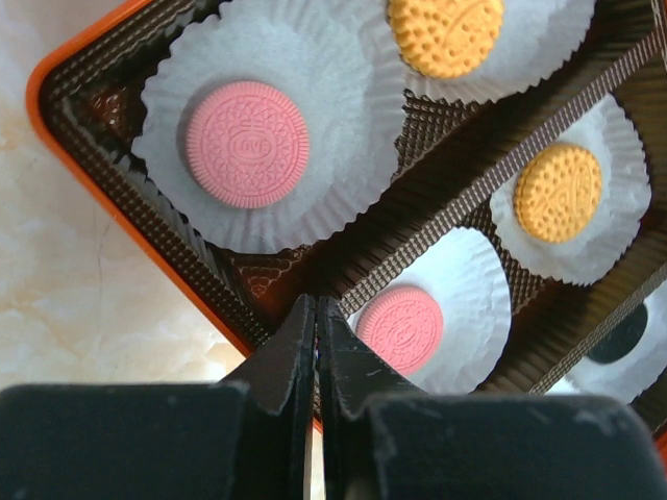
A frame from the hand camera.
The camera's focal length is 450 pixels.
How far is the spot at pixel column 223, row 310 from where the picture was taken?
15.0 cm
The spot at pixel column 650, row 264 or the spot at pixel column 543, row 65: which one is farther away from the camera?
the spot at pixel column 650, row 264
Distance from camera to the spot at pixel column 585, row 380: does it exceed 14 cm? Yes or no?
yes
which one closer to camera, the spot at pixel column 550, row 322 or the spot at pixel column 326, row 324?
the spot at pixel column 326, row 324
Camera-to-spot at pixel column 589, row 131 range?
21.2 cm
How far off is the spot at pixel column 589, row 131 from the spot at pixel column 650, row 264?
7.5 cm
